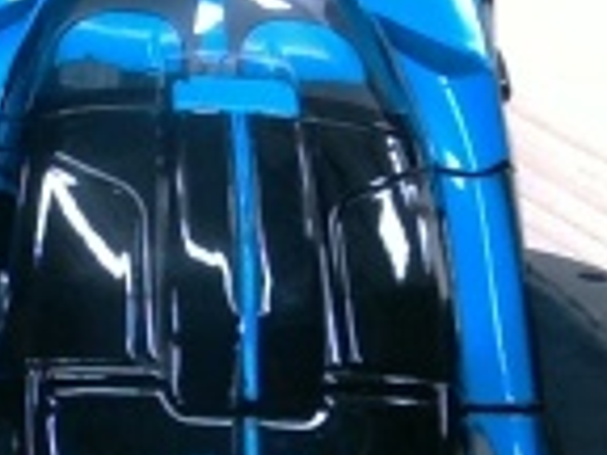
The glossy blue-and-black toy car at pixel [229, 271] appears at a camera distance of 7.5 cm.
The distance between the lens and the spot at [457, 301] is 8.6 cm.
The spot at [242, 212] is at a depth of 7.7 cm.
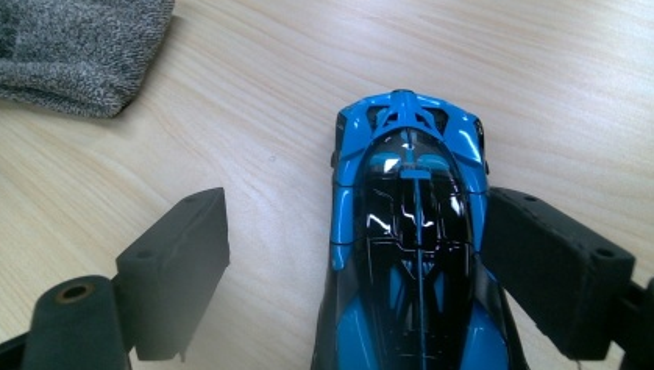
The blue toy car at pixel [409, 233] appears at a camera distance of 12.1 cm.
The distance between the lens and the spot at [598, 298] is 6.0 cm.
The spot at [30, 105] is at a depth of 20.9 cm.
